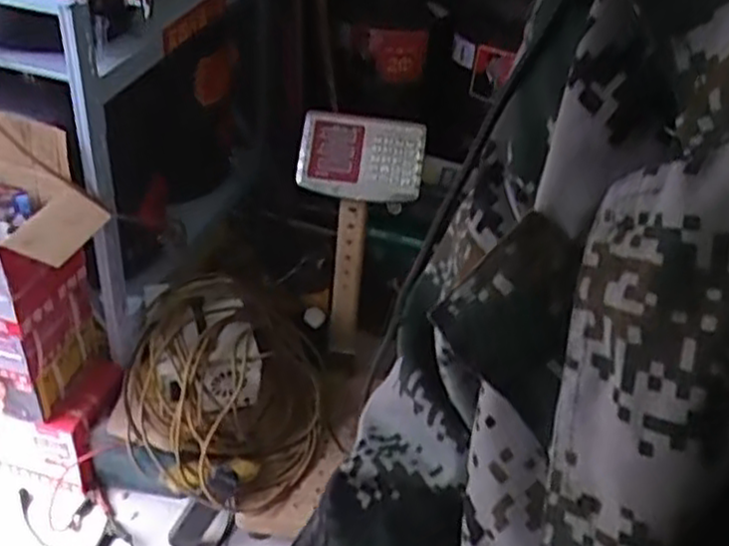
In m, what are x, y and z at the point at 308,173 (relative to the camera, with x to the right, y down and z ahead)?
(-0.108, -0.190, 1.464)

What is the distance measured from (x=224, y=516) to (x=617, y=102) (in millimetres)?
1400

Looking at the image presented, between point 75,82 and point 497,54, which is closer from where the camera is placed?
point 75,82

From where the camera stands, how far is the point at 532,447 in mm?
308

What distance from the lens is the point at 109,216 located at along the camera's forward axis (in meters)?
1.257

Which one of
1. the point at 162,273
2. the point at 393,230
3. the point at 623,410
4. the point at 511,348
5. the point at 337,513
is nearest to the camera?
the point at 623,410

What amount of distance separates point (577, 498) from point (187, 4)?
138.7cm

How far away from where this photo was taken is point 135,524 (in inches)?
59.24

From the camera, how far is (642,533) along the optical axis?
0.244 meters

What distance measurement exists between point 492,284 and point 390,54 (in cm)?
157.9

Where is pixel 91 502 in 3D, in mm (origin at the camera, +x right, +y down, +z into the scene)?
(-549, 461, 1536)

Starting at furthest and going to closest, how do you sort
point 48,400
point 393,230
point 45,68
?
1. point 393,230
2. point 48,400
3. point 45,68

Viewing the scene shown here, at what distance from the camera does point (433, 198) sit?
194.6 cm

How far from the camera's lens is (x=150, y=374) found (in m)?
1.443

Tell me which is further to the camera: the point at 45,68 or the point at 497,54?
the point at 497,54

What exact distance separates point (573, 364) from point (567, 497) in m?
0.047

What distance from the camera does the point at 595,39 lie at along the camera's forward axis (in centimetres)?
26.1

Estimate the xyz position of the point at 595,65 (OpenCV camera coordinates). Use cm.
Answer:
(7.9, -7.1, 26.1)

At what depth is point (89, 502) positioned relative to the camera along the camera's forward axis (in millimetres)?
1537

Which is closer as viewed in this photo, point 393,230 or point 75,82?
point 75,82

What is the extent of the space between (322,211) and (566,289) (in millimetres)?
1855

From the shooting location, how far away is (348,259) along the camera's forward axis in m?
1.607

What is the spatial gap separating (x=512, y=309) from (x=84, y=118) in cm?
126.7
